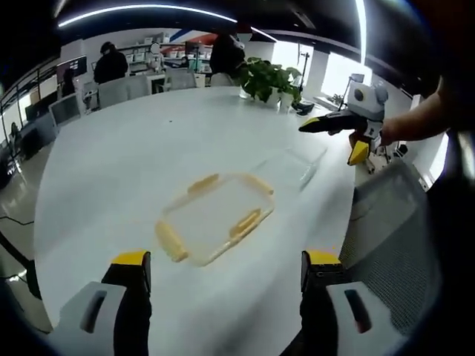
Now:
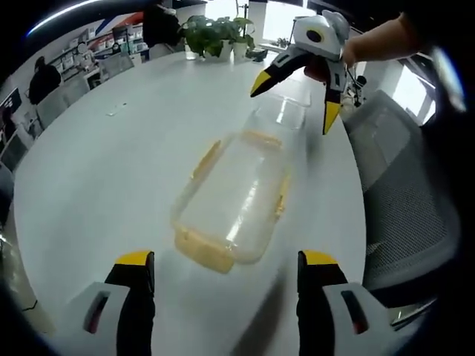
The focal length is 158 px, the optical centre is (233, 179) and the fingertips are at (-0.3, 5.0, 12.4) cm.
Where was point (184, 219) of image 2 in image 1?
[170, 218]
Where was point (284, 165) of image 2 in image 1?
[262, 208]
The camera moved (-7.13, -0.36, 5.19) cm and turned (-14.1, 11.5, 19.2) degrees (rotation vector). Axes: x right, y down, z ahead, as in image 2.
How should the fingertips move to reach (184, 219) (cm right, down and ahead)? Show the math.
Same point in image 1: (170, 218)
Lens distortion: too large to triangulate
Depth by eye ≈ 16.4 cm
Right of the camera ≈ -5.4 cm
Down from the camera ≈ 4.4 cm
From the fingertips = (right, down, depth) - fingertips = (-5.4, 4.4, 16.4) - (-0.3, 5.0, 12.4) = (-5.1, -0.6, 4.0) cm
Would the fingertips close on that exact spot? no
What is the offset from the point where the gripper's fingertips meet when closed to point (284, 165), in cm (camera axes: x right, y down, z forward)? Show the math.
Same point in image 1: (262, 208)
Lens distortion: small
Without the rotation = (262, 208) rotated by (14.1, -11.5, -19.2) degrees = (232, 164)
Shift in x = 232 - 284 = -52 px
Pixels from centre = 232 - 233 = -1 px
Depth = (focal length * move right - pixels from centre * move ahead) / shift = (158 * (-7.13) - (-1) * 5.19) / (-52) = (-1126.54 - (-5.19)) / (-52) = -1121.35 / (-52) = 21.6 cm
Right of the camera ≈ 7.3 cm
Down from the camera ≈ -2.0 cm
From the fingertips = (right, down, depth) - fingertips = (7.3, -2.0, 21.6) - (-0.3, 5.0, 12.4) = (7.6, -7.0, 9.2) cm
Would the fingertips close on that exact spot? no
